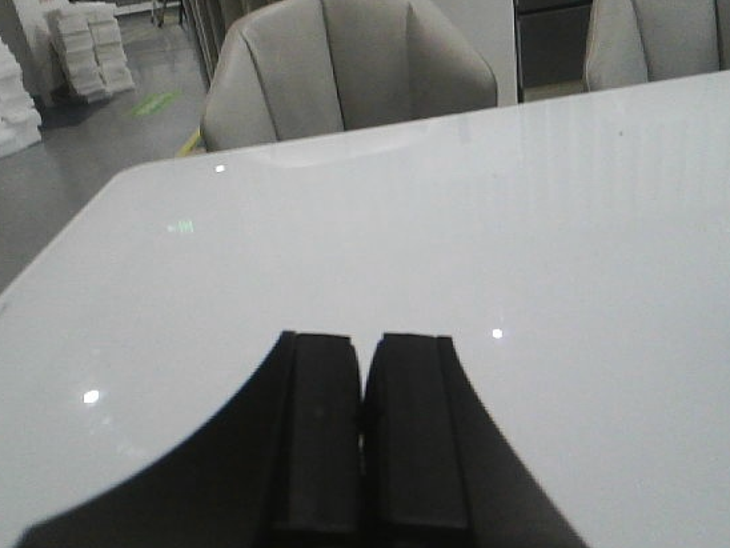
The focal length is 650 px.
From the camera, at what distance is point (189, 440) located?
3.22 inches

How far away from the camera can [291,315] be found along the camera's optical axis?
0.49m

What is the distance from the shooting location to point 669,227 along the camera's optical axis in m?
0.51

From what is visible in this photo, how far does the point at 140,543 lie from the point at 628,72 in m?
1.05

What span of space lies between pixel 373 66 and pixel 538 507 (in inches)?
43.62

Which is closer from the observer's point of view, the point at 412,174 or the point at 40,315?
the point at 40,315

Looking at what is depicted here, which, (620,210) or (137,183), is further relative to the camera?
(137,183)

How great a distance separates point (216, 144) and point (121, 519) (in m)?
0.99

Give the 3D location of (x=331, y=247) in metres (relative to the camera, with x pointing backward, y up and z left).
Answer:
(-0.578, 0.024, 0.030)

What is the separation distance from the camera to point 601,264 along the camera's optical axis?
0.48 metres

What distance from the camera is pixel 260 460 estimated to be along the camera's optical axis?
0.08 meters

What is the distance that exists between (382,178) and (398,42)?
1.595 feet

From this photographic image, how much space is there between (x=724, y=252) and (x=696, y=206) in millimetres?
81

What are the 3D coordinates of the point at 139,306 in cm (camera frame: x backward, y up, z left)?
(-53.8, -2.6, 18.4)

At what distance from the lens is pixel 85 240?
68.3 centimetres

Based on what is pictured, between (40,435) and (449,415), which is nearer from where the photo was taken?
(449,415)

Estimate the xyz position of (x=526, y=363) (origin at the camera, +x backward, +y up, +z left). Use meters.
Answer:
(-0.394, -0.053, -0.097)

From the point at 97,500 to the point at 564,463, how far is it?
0.29m

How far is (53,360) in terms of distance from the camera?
19.16 inches

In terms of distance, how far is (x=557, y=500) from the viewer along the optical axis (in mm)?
308

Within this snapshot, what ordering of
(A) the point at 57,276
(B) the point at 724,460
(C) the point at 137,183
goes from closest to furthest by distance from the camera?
(B) the point at 724,460
(A) the point at 57,276
(C) the point at 137,183

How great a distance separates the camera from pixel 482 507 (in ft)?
0.25

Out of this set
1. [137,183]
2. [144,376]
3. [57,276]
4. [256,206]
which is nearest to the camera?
[144,376]
